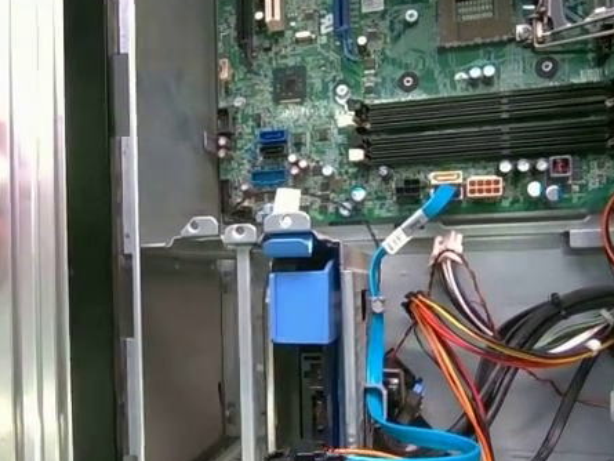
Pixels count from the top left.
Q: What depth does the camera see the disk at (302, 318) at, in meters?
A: roughly 0.197 m
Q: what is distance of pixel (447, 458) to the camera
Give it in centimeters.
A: roughly 17.4 cm
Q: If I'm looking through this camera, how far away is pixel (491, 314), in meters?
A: roughly 0.329 m
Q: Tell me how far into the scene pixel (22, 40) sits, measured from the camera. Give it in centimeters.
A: roughly 41.6 cm
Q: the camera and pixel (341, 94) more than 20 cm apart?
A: yes
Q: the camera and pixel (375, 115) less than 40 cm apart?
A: yes
